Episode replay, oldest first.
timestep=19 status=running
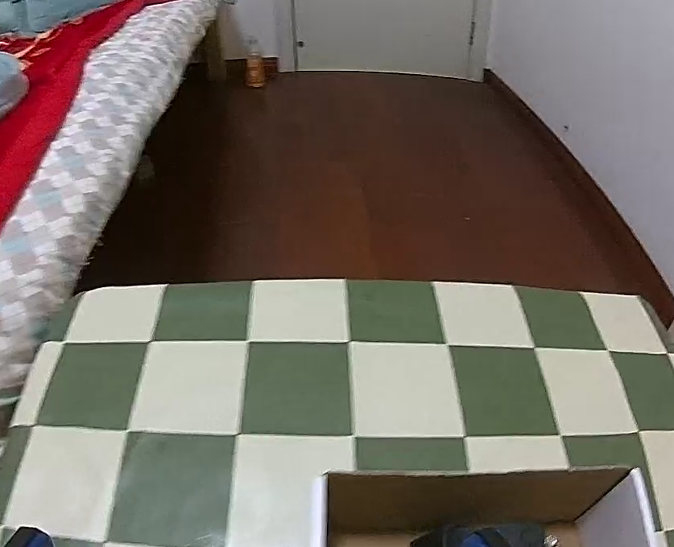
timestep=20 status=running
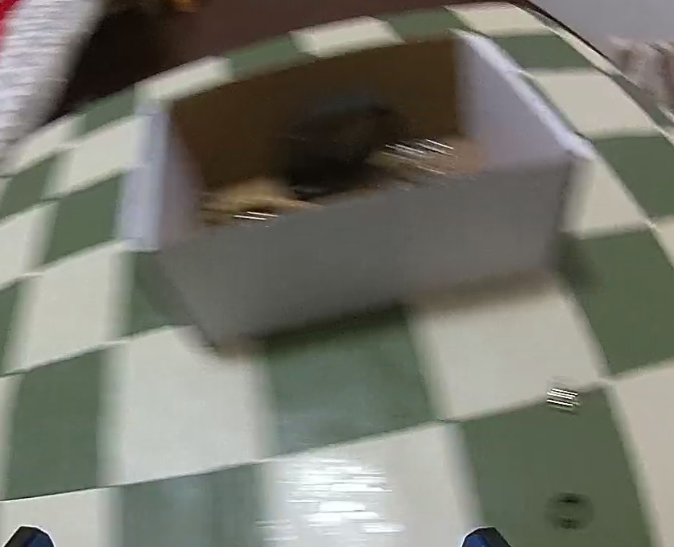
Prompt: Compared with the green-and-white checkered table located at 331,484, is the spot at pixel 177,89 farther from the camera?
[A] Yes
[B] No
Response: A

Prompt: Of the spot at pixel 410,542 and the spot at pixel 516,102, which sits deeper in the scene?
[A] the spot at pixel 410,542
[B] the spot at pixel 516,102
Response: B

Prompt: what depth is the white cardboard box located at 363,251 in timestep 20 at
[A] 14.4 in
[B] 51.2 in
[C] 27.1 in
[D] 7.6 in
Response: D

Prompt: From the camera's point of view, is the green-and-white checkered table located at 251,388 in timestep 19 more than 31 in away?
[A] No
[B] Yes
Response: A

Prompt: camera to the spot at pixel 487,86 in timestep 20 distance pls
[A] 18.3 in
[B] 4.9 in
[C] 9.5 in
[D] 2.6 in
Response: C

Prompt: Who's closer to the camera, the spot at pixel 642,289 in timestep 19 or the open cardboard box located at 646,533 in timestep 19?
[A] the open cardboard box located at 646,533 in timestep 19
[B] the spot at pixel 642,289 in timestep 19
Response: A

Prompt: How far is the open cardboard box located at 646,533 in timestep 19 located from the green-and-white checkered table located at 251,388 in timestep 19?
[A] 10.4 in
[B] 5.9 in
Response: A

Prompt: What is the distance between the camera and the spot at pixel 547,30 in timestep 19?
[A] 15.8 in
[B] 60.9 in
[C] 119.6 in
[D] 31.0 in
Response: B

